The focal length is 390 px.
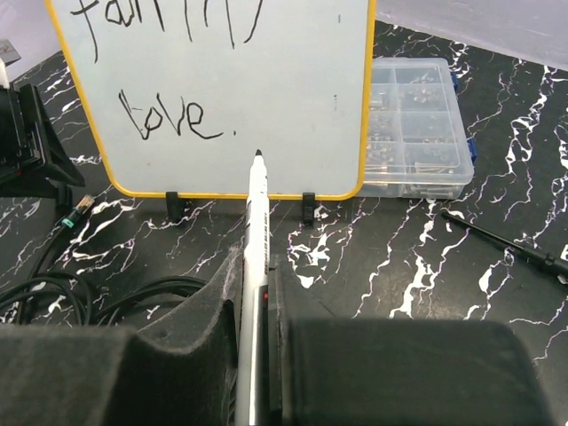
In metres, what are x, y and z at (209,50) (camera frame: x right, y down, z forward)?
(-0.065, -0.141, 0.333)

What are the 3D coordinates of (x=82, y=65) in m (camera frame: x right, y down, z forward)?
(-0.187, -0.138, 0.354)

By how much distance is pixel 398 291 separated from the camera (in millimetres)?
366

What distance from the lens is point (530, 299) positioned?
0.351 metres

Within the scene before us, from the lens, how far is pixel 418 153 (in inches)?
16.01

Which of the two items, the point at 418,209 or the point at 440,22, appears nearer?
the point at 418,209

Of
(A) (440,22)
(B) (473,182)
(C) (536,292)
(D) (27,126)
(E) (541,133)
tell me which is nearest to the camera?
(C) (536,292)

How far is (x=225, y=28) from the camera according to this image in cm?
32.1

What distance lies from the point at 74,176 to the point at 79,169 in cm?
6.5

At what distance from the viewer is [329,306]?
14.30 inches

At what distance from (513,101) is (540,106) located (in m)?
0.031

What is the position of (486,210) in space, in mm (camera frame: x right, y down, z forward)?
(215, -2, 409)

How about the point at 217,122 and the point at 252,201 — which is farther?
the point at 217,122

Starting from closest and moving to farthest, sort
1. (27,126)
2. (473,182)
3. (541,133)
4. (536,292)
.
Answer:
1. (536,292)
2. (27,126)
3. (473,182)
4. (541,133)

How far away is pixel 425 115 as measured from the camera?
436 millimetres

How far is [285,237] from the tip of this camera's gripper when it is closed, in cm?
26.3

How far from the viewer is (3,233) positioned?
0.446 meters

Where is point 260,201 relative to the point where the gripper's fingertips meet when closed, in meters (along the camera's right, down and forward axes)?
(0.000, -0.024, 0.018)

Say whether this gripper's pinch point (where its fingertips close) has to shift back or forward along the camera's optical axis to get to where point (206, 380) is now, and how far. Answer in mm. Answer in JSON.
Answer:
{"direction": "back", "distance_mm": 99}

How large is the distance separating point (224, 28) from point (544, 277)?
36.7 cm

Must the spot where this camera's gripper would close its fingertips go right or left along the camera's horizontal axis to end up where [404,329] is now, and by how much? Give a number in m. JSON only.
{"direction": "right", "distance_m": 0.021}

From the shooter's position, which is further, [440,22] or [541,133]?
[440,22]

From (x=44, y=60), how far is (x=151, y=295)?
1.742ft

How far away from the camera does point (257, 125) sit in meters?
0.368

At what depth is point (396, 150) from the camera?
16.25 inches

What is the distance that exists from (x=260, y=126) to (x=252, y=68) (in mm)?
54

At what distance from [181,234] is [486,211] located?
0.329 metres
